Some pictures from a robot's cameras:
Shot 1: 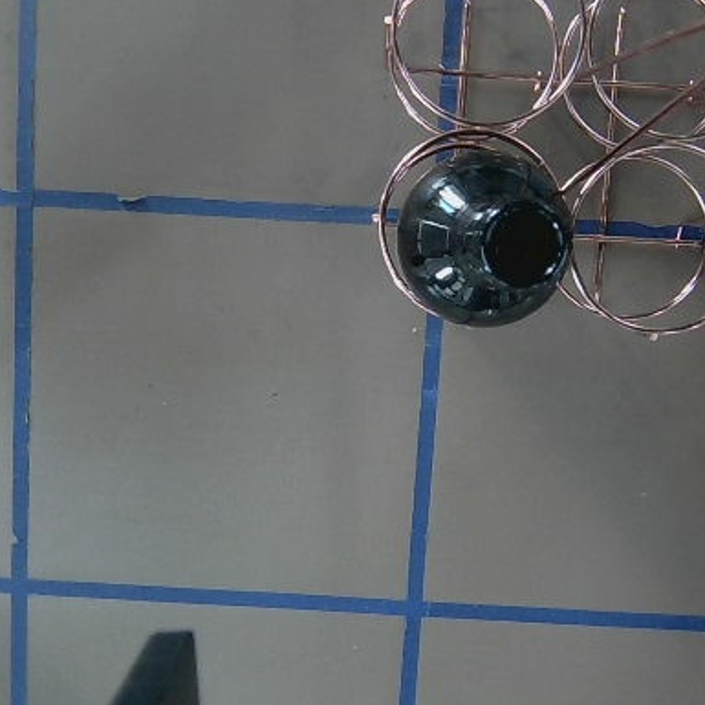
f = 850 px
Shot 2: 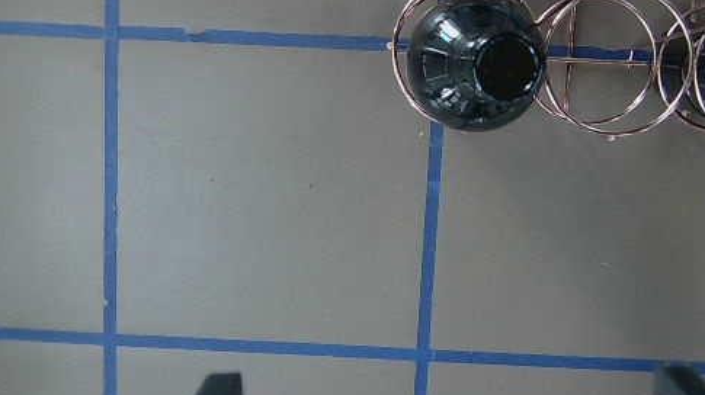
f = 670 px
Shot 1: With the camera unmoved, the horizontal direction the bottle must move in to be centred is left.
